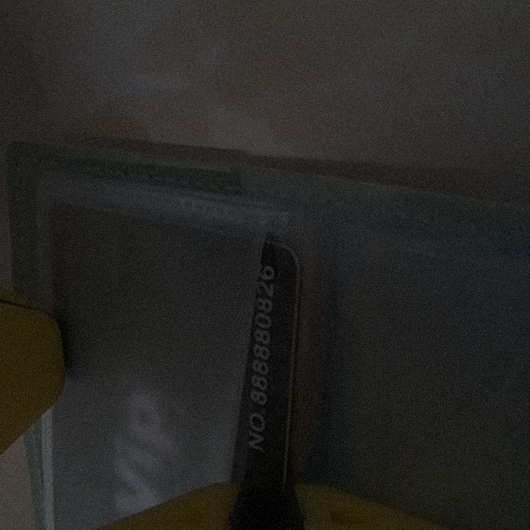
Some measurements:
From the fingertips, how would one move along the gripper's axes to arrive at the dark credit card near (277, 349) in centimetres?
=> right 0.1 / up 2.4 / forward 0.7
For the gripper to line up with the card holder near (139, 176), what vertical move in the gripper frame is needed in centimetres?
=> up 4.1
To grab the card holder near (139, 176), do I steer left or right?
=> left
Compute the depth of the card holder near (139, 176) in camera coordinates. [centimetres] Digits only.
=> 10.7
